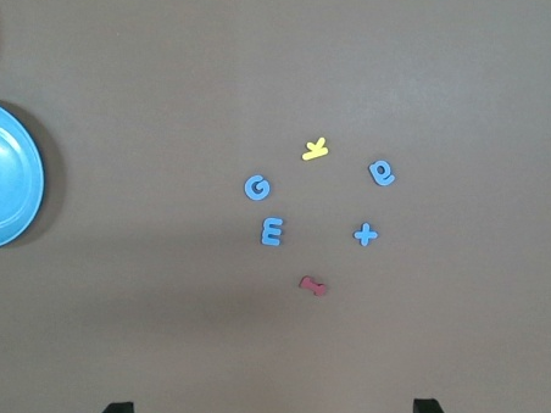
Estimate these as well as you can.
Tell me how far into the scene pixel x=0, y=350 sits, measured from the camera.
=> About 27.0 inches
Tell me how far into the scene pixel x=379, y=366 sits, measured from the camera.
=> About 25.3 inches
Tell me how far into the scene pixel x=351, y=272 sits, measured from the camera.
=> About 24.8 inches
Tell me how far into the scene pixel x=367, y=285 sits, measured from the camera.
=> About 24.8 inches
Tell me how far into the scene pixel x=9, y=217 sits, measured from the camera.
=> About 25.6 inches
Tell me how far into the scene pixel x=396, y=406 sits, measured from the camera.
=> About 25.4 inches
